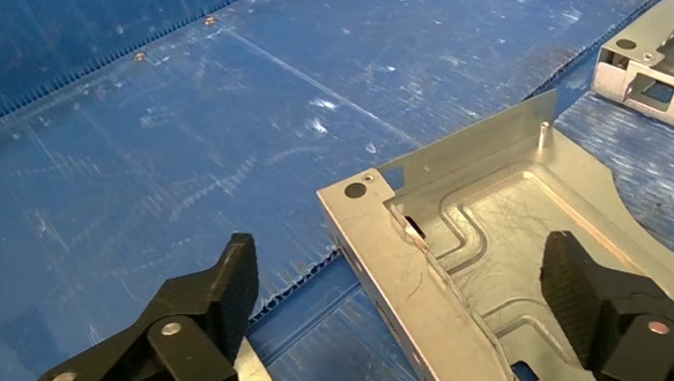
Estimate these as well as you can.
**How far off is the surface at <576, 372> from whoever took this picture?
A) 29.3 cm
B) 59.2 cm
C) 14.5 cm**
C

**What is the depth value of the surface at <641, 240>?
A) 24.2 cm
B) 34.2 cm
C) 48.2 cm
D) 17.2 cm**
D

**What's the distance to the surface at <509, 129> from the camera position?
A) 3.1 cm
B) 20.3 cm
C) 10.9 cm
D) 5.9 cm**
B

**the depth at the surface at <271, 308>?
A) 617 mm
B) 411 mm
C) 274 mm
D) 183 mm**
D

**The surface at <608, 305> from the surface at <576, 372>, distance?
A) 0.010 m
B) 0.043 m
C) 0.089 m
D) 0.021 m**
B

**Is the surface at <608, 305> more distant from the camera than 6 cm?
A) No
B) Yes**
B

